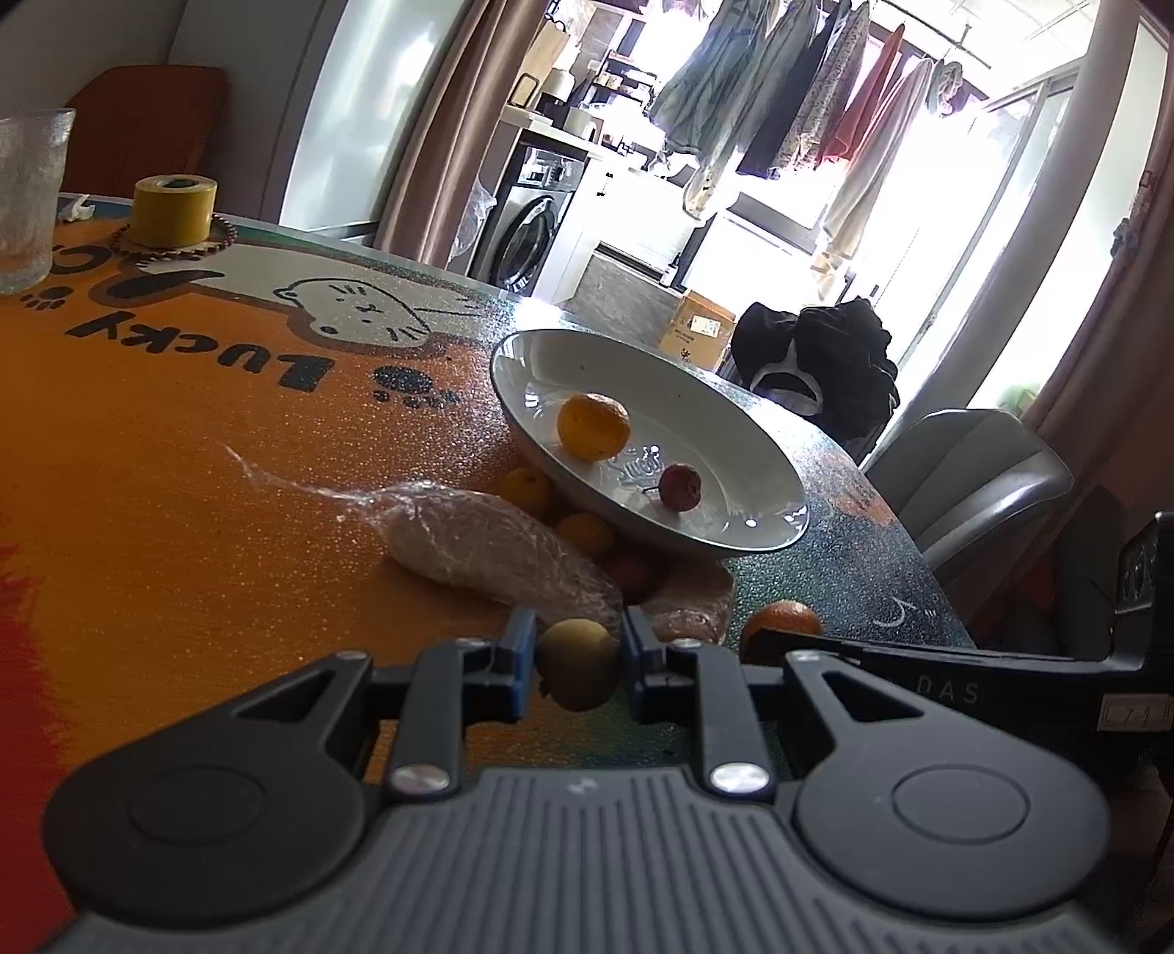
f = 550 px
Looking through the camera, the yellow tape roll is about 30.5 centimetres away.
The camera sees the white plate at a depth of 32.1 centimetres.
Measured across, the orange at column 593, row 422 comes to 3.9 centimetres.
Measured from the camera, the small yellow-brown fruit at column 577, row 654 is 12.6 centimetres away.
